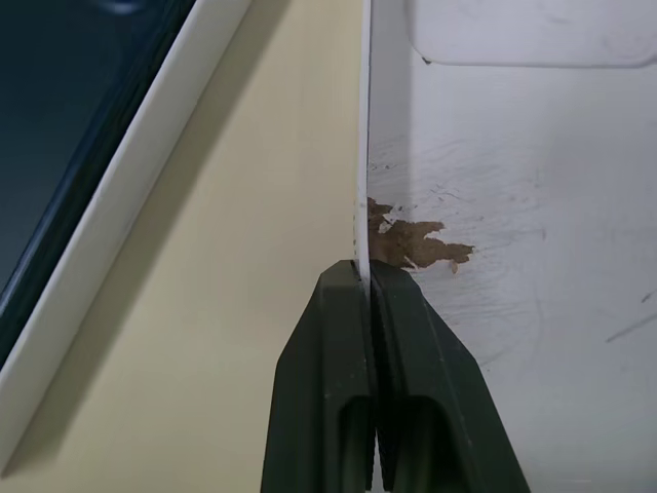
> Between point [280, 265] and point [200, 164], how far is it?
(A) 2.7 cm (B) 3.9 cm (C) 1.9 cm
(B) 3.9 cm
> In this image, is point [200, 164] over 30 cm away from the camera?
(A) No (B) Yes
(A) No
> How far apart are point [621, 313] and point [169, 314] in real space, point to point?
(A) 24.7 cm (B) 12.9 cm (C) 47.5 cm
(B) 12.9 cm
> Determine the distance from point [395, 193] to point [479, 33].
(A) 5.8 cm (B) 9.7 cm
(A) 5.8 cm
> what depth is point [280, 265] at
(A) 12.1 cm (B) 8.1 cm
(A) 12.1 cm
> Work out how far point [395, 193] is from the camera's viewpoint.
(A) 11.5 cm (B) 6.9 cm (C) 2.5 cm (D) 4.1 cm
(A) 11.5 cm
